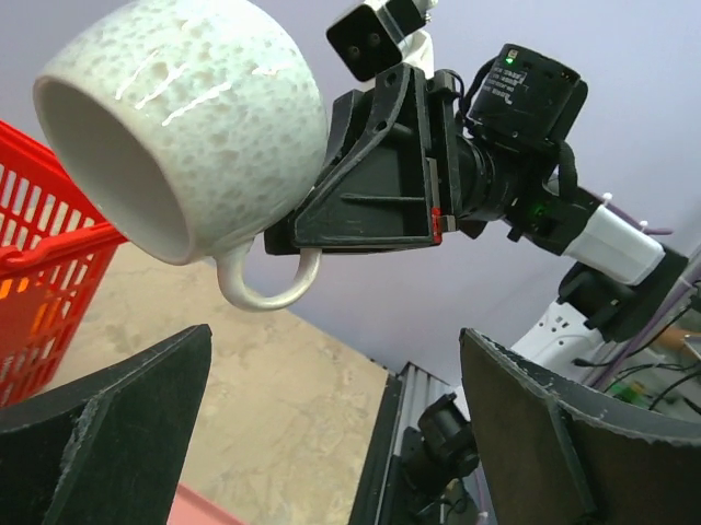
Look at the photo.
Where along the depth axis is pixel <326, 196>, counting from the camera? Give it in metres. 0.20 m
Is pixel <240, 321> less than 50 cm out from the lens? No
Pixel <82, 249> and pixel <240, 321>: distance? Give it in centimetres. 42 cm
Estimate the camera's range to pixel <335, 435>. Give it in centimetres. 63 cm
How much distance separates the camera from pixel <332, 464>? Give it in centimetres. 58 cm
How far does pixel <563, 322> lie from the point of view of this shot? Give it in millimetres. 527 mm
